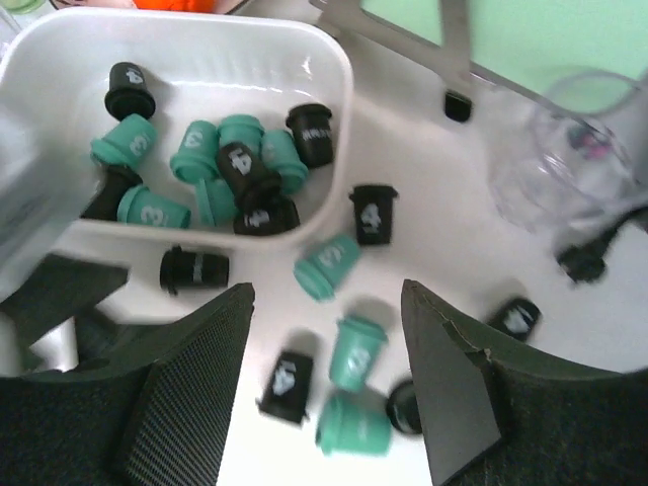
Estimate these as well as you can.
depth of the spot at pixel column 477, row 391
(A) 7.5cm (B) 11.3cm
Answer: (A)
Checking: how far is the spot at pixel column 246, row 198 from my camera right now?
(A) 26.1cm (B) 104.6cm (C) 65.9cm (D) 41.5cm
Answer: (A)
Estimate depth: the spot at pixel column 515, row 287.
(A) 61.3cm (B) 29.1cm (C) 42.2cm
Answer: (B)
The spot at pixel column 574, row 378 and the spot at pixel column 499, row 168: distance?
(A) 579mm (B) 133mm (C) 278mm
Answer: (C)
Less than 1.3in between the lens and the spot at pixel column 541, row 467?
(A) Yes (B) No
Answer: (B)
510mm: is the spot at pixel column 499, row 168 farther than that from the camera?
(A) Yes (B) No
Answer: (B)
